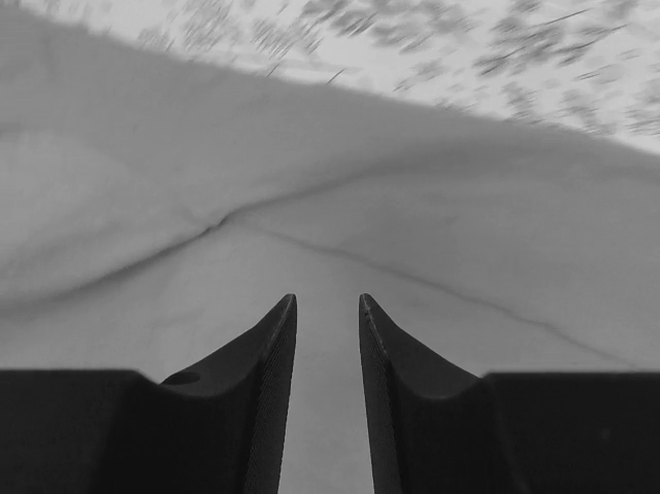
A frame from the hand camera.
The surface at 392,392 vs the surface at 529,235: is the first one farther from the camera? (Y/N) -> N.
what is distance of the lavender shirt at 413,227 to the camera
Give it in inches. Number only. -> 9.9
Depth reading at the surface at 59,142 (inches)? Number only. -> 12.6
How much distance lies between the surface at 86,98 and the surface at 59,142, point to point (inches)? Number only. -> 1.7
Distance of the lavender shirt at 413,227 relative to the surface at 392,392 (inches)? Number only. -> 7.6
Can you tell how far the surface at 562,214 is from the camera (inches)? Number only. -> 9.0
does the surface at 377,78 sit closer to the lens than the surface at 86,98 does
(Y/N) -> Y.
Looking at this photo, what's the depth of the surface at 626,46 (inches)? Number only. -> 8.6
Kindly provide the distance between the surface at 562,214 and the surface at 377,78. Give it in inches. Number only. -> 5.4
